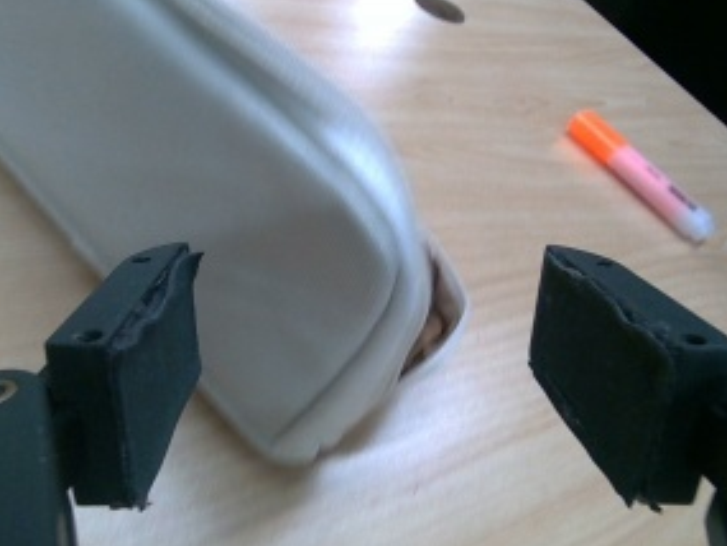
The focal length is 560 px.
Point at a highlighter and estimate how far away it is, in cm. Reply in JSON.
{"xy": [638, 174], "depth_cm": 38.1}
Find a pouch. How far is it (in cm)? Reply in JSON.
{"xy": [212, 202], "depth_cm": 15.9}
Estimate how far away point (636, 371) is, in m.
0.079
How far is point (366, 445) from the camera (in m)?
0.206
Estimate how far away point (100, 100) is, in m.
0.174
